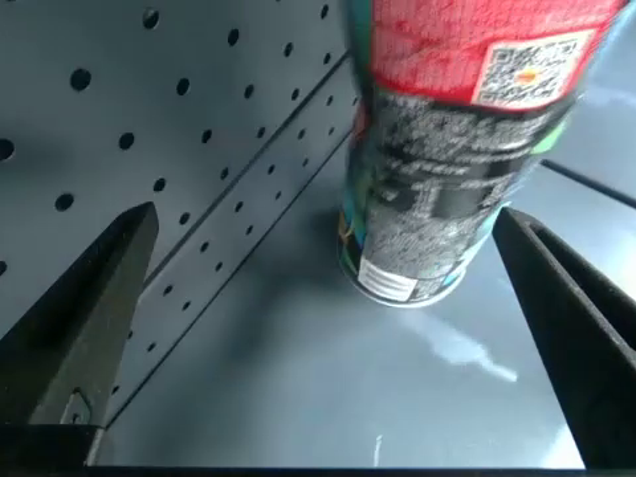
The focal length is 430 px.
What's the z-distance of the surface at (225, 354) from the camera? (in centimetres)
21.0
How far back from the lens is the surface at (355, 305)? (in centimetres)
21.9
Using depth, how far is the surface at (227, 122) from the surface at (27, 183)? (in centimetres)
7.3
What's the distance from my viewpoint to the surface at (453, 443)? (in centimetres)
19.1
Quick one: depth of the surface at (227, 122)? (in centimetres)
15.8
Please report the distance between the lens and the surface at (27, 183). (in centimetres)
10.2
